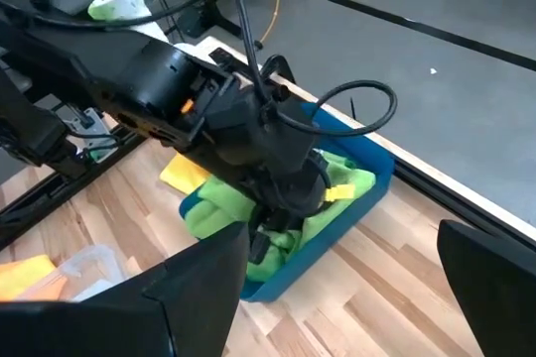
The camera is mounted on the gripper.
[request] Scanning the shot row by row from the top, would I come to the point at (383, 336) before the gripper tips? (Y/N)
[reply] N.
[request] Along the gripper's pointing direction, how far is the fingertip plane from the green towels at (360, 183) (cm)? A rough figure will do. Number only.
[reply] 26
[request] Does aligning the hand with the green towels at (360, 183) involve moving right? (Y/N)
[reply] Y.
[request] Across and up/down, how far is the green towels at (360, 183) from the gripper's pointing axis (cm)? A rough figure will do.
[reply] 4 right, 8 down
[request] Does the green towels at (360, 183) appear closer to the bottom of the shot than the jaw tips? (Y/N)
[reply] N.
